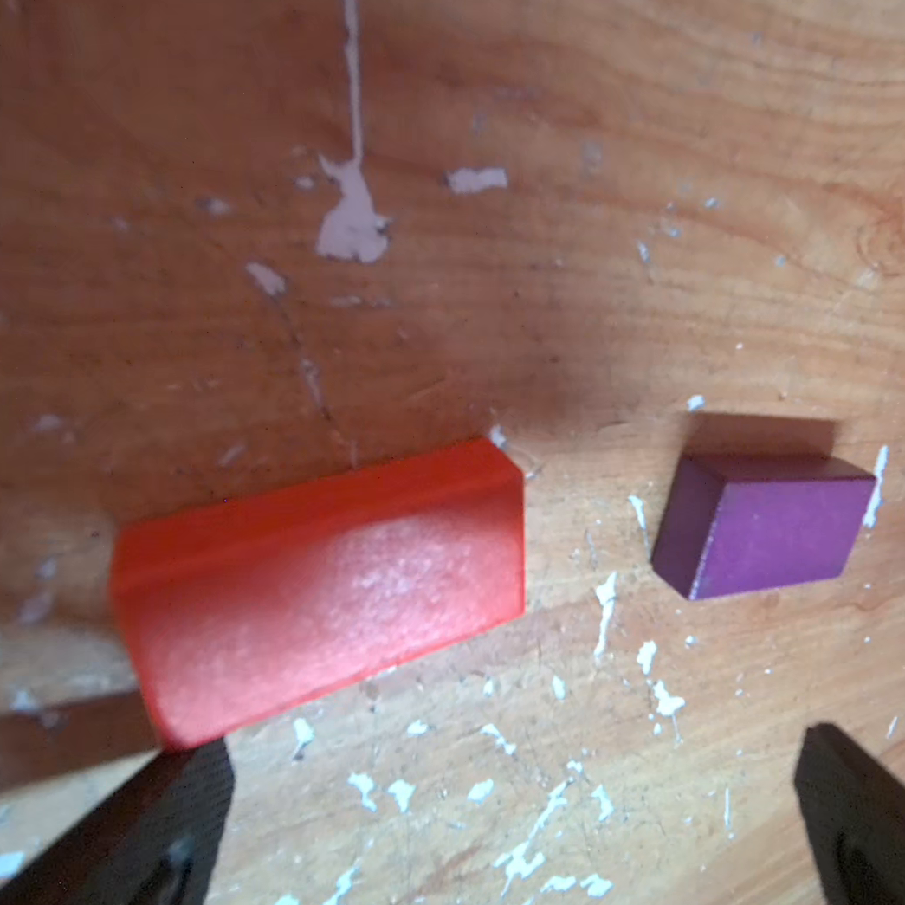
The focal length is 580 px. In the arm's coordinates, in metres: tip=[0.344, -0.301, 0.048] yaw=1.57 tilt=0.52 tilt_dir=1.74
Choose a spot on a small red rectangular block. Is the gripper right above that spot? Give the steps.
Small red rectangular block: pixel (278, 593)
Going straight down, the gripper lands at: (440, 642)
Gap right in the image ≈ -0.029 m
Gap up in the image ≈ 0.030 m
Image right, in the arm's axes = (cos(yaw), sin(yaw)) = (cos(1.57), sin(1.57)) = (0.001, 1.000)
Image up, in the arm's axes = (-sin(yaw), cos(yaw)) = (-1.000, 0.001)
Move = gap right × image right + gap up × image up = -0.029 × (0.001, 1.000) + 0.030 × (-1.000, 0.001) = (-0.030, -0.029) m
Target = tip + move = (0.344, -0.301) + (-0.030, -0.029) = (0.314, -0.330) m
Length of the move = √((-0.030)² + (-0.029)²) = 0.042 m
Lined up (within 0.02 m)? 0.042 ≥ 0.02, so no
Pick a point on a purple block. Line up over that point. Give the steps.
Purple block: pixel (763, 520)
Going straight down, the gripper lands at: (440, 642)
Gap right in the image ≈ 0.073 m
Gap up in the image ≈ 0.014 m
Image right, in the arm's axes = (cos(yaw), sin(yaw)) = (cos(1.57), sin(1.57)) = (0.001, 1.000)
Image up, in the arm's axes = (-sin(yaw), cos(yaw)) = (-1.000, 0.001)
Move = gap right × image right + gap up × image up = 0.073 × (0.001, 1.000) + 0.014 × (-1.000, 0.001) = (-0.014, 0.073) m
Target = tip + move = (0.344, -0.301) + (-0.014, 0.073) = (0.330, -0.228) m
Length of the move = √((-0.014)² + 0.073²) = 0.074 m
Already lined up (within 0.02 m)? 0.074 ≥ 0.02, so no
